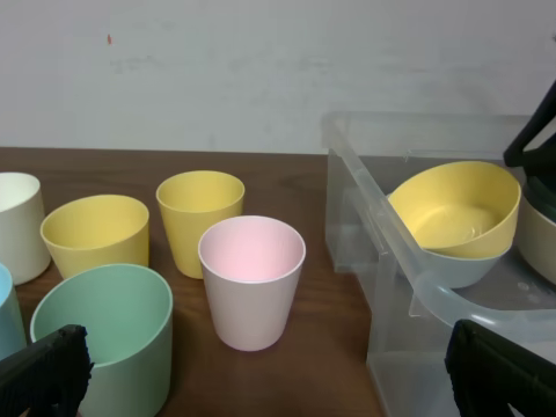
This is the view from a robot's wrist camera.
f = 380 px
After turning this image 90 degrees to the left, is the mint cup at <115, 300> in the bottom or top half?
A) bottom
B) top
A
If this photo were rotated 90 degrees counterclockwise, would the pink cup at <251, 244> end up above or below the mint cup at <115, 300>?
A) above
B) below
A
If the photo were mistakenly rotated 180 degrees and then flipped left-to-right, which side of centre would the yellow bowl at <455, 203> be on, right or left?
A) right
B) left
A
